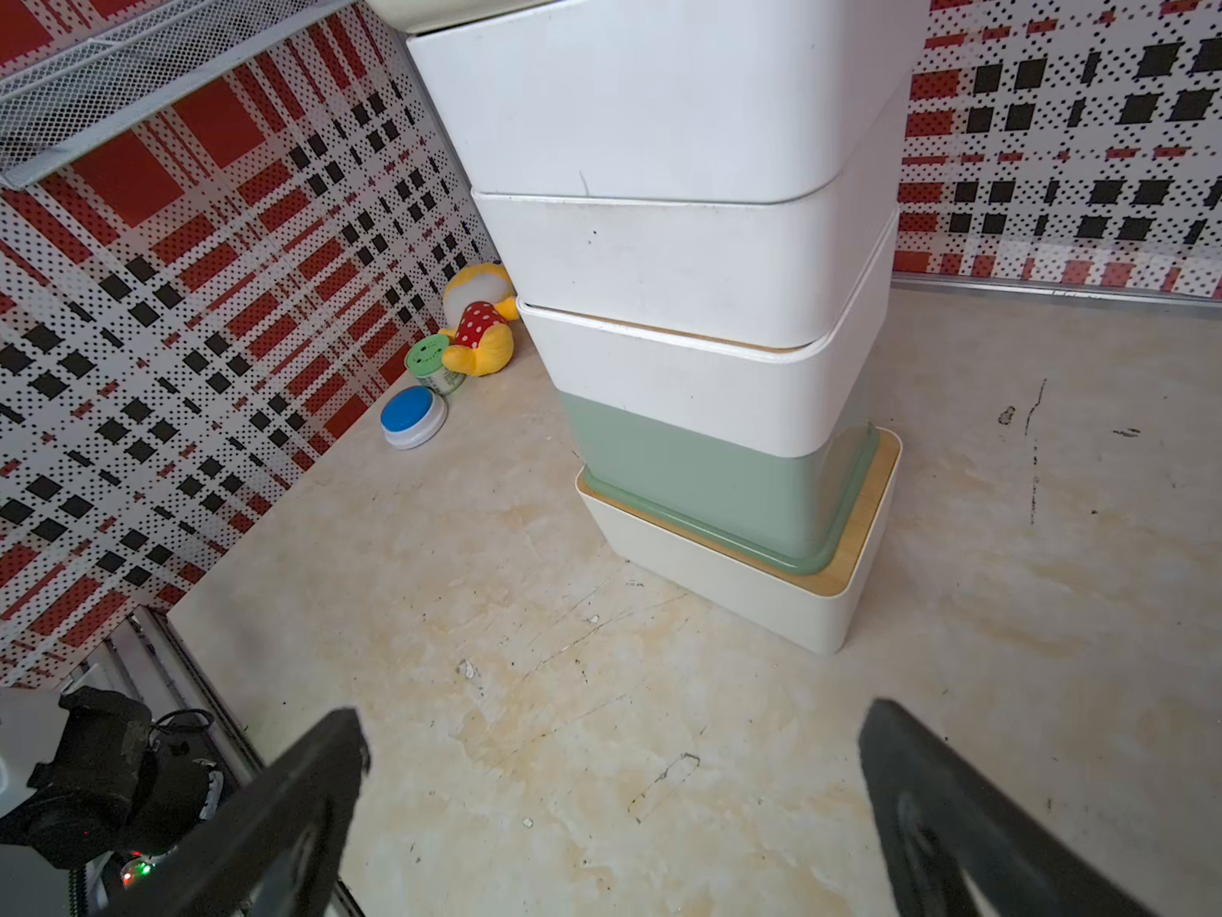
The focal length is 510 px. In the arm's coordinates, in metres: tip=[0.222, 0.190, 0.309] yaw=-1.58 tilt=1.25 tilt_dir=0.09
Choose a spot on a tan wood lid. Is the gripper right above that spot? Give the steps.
Tan wood lid: at (830, 581)
Spot straight below the gripper: (752, 913)
Gap right in the image ≈ 0.081 m
Gap up in the image ≈ 0.134 m
Image right, in the arm's axes = (cos(yaw), sin(yaw)) = (cos(-1.58), sin(-1.58)) = (-0.009, -1.000)
Image up, in the arm's axes = (-sin(yaw), cos(yaw)) = (1.000, -0.009)
Move = gap right · image right + gap up · image up = 0.081 · (-0.009, -1.000) + 0.134 · (1.000, -0.009) = (0.133, -0.082) m
Target = tip + move = (0.222, 0.190) + (0.133, -0.082) = (0.355, 0.108) m
Length of the move = √(0.133² + (-0.082)²) = 0.156 m
Lined up (within 0.02 m)? 0.156 ≥ 0.02, so no
